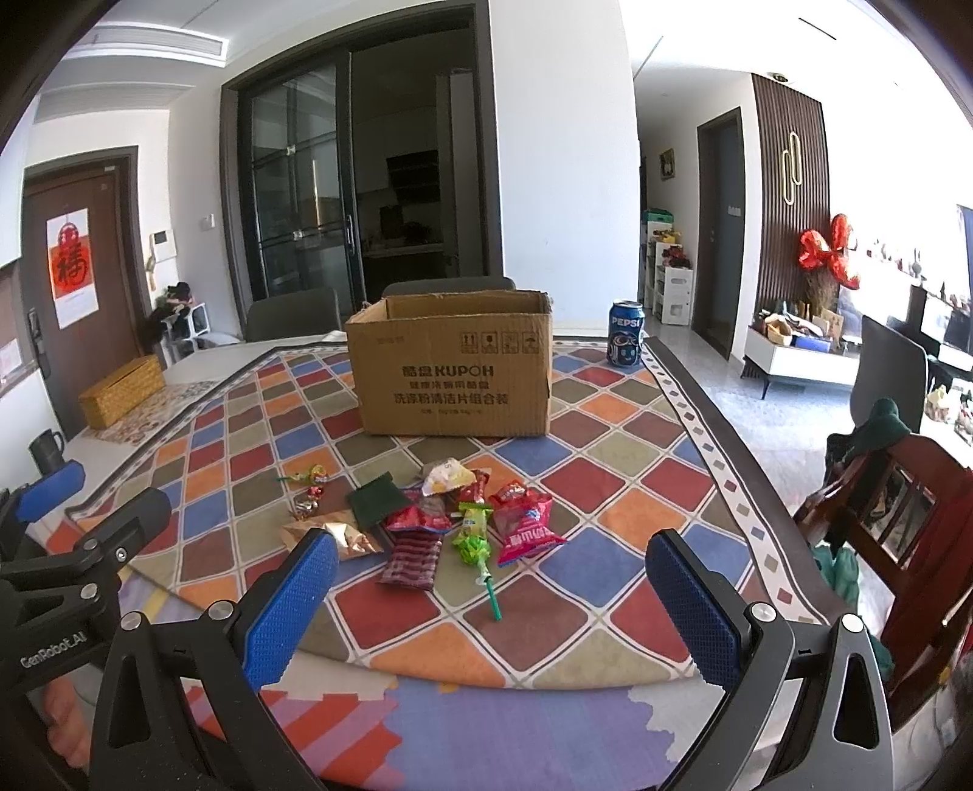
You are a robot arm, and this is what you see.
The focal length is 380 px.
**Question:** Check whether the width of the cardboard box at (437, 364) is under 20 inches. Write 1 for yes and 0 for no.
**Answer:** 1

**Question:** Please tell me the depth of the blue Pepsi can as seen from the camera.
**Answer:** The camera is separated from the blue Pepsi can by 23.0 inches.

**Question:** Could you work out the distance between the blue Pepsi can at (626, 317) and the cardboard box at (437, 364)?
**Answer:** The blue Pepsi can at (626, 317) and the cardboard box at (437, 364) sit about 14.0 inches from each other.

